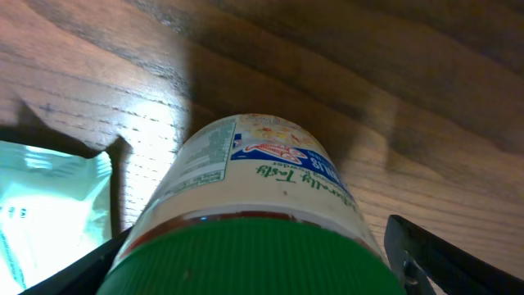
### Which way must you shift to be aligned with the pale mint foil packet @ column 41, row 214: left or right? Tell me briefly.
Left, no doubt.

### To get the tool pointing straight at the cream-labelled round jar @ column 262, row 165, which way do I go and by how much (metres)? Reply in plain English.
Needs 0.001 m to the right and 0.041 m up to point at the cream-labelled round jar @ column 262, row 165.

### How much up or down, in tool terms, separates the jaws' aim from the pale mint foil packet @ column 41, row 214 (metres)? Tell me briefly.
Around 0.010 m up, I think.

